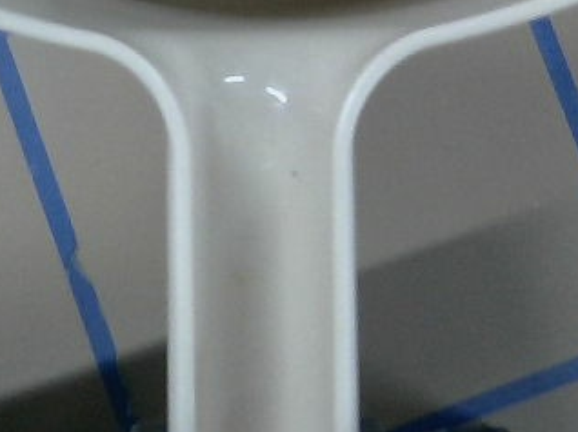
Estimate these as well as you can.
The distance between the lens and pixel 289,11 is 0.177 metres.
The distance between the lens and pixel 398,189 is 0.393 metres.
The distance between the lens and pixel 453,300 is 0.395 metres.
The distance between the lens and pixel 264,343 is 0.133 metres.
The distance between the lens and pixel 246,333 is 0.134 metres.
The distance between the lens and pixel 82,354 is 0.368 metres.
